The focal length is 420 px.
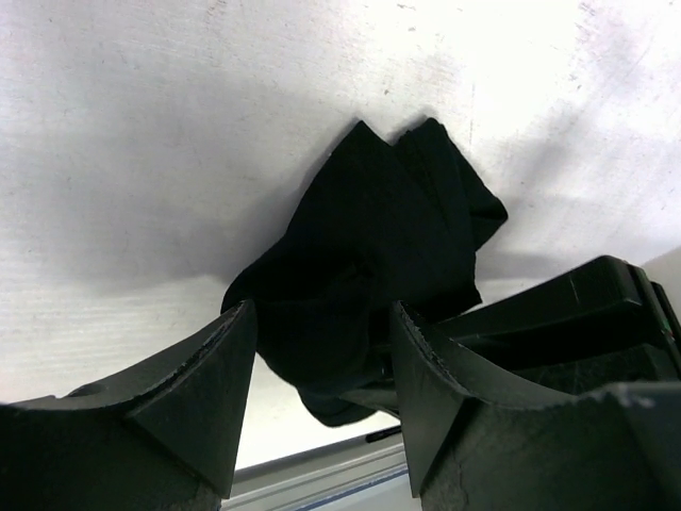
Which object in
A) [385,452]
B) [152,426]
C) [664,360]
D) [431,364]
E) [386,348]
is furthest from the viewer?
[385,452]

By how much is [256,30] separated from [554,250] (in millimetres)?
244

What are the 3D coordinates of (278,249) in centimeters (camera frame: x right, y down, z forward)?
(-2.3, -0.4, 16.2)

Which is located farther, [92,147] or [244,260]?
[244,260]

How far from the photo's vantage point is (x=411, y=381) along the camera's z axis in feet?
0.348

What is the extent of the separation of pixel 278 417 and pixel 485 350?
0.430 ft

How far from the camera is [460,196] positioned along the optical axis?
0.177m

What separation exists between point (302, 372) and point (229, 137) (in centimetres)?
8.9

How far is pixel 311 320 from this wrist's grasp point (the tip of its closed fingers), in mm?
10

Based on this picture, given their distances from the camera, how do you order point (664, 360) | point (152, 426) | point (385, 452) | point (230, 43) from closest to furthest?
1. point (152, 426)
2. point (230, 43)
3. point (664, 360)
4. point (385, 452)

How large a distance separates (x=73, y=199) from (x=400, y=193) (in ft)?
0.365

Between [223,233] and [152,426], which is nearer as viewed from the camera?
[152,426]

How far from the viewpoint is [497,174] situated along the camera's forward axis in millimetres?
204

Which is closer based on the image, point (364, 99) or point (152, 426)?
point (152, 426)

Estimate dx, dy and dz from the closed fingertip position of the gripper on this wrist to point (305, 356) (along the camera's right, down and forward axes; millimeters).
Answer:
(-7, 19, 10)

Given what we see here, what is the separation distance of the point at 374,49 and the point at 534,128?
10.0 cm

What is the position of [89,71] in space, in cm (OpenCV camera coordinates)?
(-6.3, -4.8, 10.5)

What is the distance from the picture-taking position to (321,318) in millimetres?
157

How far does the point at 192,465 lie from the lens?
85 mm

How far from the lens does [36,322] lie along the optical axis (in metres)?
0.141

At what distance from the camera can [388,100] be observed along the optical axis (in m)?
0.150

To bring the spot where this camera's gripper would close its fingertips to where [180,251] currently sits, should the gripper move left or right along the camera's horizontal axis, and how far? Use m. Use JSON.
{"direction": "left", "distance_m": 0.052}

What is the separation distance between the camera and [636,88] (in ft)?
0.697

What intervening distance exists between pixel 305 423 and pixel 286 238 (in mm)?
155

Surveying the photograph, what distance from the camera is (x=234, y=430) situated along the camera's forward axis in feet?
0.387

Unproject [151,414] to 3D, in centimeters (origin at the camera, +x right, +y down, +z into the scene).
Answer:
(-3.0, 2.5, 6.7)

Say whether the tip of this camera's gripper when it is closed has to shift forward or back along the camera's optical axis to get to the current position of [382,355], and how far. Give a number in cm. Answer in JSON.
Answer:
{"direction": "forward", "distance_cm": 4.0}
